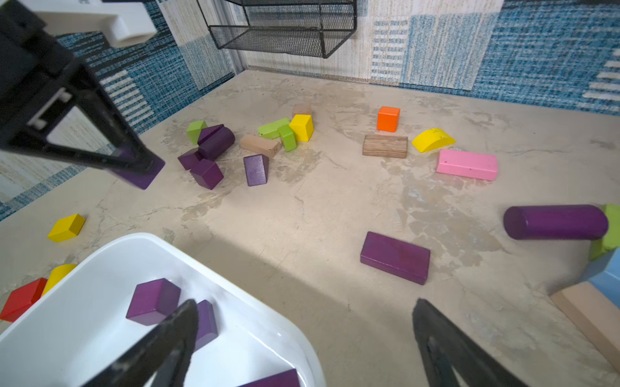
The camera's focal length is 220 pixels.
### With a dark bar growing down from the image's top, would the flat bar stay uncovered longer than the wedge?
yes

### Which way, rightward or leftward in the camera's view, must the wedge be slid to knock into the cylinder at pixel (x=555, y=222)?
rightward

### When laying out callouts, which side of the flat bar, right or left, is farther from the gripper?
right

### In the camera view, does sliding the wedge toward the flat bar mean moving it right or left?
right

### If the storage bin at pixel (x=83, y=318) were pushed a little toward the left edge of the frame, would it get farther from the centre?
yes

